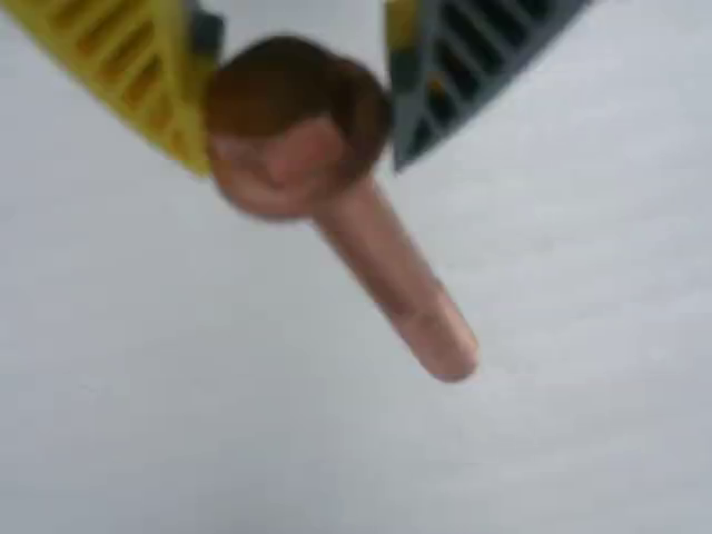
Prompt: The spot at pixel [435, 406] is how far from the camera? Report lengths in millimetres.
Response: Approximately 308 millimetres.

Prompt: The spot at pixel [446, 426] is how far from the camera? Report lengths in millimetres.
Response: Approximately 305 millimetres.

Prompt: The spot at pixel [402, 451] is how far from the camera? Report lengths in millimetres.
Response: Approximately 306 millimetres.

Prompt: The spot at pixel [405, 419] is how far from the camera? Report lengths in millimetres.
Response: Approximately 310 millimetres.

